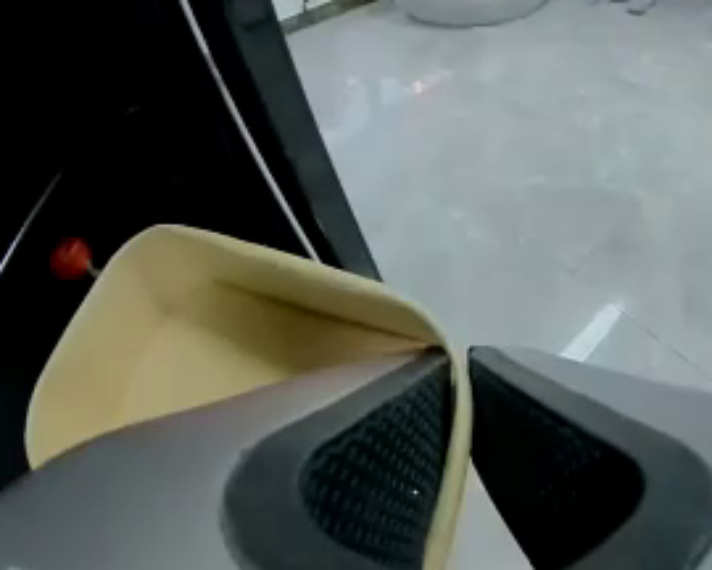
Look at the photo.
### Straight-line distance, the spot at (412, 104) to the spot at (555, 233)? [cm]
72.2 cm.

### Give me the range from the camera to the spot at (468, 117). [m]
1.163 m.

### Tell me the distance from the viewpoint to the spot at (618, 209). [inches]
32.6 in.

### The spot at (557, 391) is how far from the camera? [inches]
3.3 in.

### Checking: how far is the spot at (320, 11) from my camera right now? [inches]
71.7 in.

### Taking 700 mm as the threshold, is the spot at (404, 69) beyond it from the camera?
Yes.

